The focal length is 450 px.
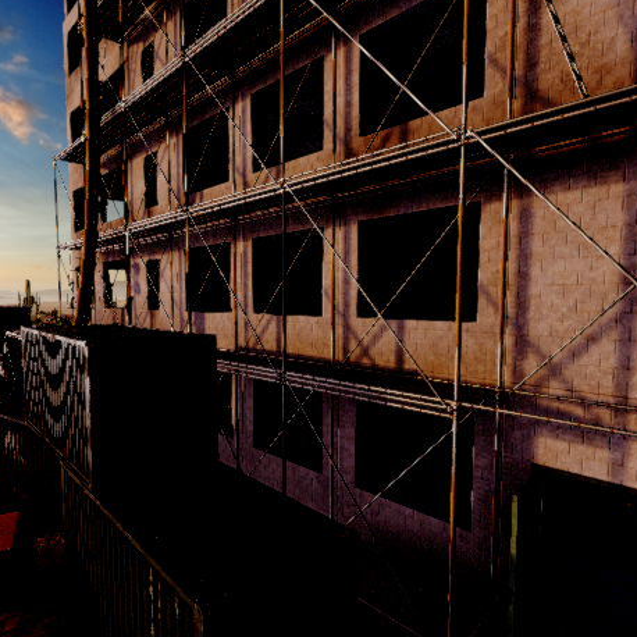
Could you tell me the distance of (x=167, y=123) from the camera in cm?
1590

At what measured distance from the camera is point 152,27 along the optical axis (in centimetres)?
1704

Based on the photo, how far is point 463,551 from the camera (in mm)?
8420

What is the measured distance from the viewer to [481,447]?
8134 millimetres

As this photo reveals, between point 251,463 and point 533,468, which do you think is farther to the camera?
point 251,463

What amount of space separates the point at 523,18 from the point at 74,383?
1012 centimetres

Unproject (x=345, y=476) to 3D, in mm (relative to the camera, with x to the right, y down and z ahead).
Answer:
(657, 3833, 10590)

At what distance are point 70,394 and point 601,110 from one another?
9.75 meters

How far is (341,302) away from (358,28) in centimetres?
602

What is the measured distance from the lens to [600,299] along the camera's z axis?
22.2ft

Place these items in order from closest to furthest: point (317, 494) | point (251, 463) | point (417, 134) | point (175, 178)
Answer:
point (417, 134)
point (317, 494)
point (251, 463)
point (175, 178)

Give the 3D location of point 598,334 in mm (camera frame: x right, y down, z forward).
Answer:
(4301, 260, 6782)

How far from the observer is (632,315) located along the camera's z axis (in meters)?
6.48

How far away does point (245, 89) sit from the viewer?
1304 cm

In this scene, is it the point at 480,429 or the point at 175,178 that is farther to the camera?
the point at 175,178

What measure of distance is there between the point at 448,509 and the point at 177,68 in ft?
46.0

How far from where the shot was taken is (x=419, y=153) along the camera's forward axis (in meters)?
6.98

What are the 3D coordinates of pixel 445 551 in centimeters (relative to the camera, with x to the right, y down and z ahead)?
(255, 468, 870)

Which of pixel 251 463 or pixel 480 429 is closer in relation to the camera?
pixel 480 429

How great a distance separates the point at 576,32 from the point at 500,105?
137 centimetres

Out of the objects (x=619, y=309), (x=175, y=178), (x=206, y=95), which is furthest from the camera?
(x=175, y=178)

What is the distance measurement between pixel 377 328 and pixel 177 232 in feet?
30.1

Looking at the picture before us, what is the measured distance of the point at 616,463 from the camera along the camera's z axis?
661 cm
